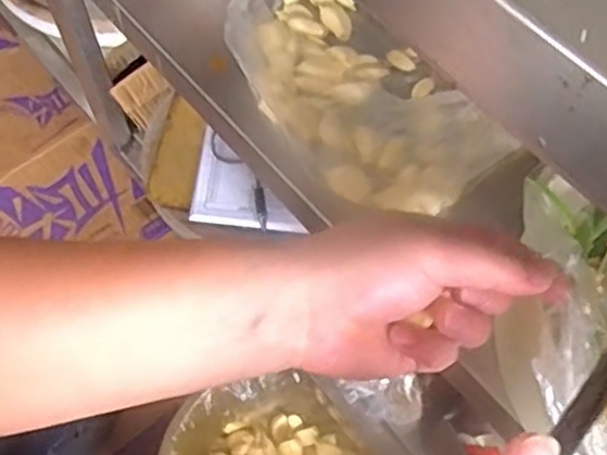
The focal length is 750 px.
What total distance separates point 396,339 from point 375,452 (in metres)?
0.53

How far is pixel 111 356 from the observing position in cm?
35.4

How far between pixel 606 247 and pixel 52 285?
320 mm

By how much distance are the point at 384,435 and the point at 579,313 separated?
1.755 feet

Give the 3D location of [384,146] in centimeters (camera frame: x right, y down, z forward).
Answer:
(5.7, -5.7, 52.9)

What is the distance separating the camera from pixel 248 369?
1.202 feet

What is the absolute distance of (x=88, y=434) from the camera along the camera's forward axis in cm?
84.5

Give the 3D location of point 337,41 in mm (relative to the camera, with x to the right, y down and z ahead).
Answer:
(26, -146, 592)

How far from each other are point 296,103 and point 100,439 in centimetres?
52.4

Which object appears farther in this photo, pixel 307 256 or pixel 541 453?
pixel 307 256

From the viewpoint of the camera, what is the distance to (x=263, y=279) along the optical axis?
360 millimetres

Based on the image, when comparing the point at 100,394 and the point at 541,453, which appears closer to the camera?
the point at 541,453

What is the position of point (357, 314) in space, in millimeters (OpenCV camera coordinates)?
(26, 42, 359)

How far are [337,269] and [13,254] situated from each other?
0.521 feet

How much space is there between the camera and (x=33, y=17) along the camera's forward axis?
931 mm

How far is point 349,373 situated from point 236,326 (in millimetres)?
65

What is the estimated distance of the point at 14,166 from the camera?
1071 mm

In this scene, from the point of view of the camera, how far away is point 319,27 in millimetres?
594

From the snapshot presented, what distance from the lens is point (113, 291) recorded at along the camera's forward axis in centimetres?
35.3

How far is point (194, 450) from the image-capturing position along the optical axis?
837mm
